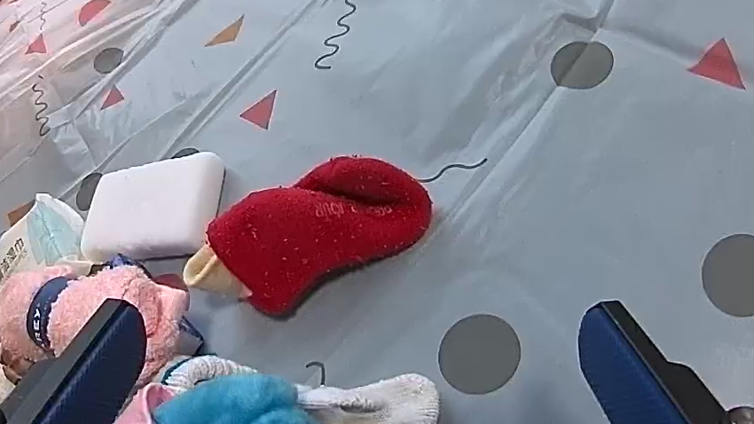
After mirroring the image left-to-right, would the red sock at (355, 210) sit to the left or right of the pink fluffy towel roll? left
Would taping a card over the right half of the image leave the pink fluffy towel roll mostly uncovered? yes
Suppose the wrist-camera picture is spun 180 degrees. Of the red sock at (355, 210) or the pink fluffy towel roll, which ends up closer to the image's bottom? the red sock
